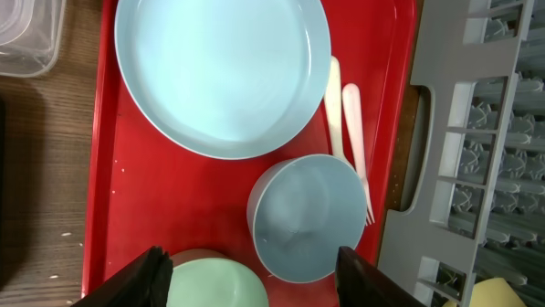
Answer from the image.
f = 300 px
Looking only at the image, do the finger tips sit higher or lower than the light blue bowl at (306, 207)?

lower

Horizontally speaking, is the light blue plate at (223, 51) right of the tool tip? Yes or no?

no

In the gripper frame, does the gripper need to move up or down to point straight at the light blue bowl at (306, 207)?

down

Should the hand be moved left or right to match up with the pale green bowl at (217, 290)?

left

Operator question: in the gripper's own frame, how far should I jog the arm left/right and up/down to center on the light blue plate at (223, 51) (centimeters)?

2.6cm to the left, then 4.1cm up

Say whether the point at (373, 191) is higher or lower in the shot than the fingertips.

higher

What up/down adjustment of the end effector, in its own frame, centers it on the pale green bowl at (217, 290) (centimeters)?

16.7cm down

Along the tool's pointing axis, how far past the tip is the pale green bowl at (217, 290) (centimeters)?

12.8cm

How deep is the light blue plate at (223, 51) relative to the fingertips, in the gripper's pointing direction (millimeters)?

203mm

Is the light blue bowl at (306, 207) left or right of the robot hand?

right

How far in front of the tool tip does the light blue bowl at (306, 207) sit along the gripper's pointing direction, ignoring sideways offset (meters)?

0.185m

